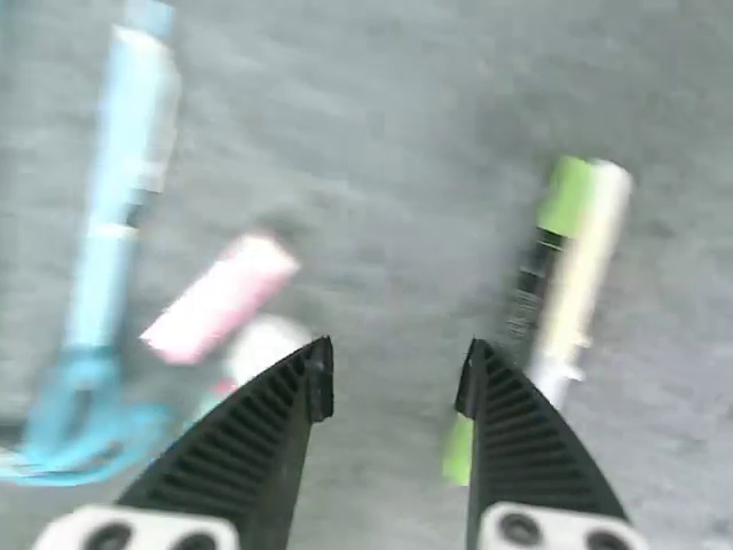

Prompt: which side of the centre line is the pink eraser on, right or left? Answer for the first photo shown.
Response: Left

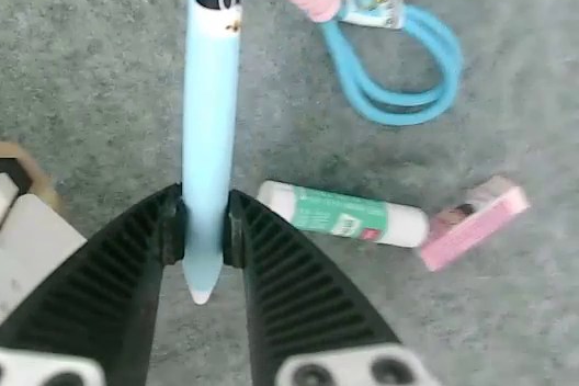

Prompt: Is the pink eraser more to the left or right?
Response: Right

